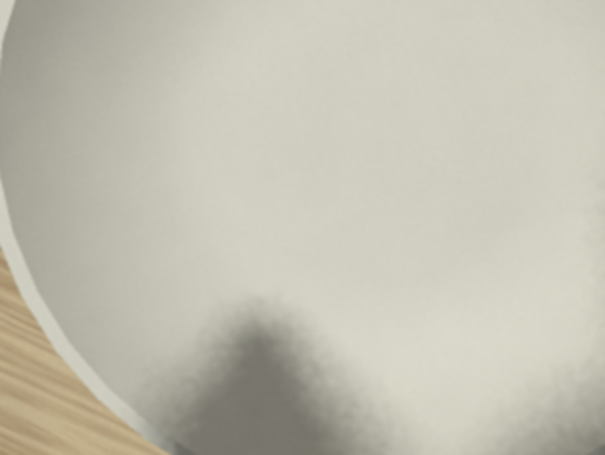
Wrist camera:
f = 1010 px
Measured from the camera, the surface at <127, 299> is 18.5 centimeters away.
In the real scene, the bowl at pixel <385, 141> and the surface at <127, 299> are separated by 5.5 centimeters, point to point.
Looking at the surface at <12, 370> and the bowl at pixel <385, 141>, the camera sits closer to the bowl at pixel <385, 141>.
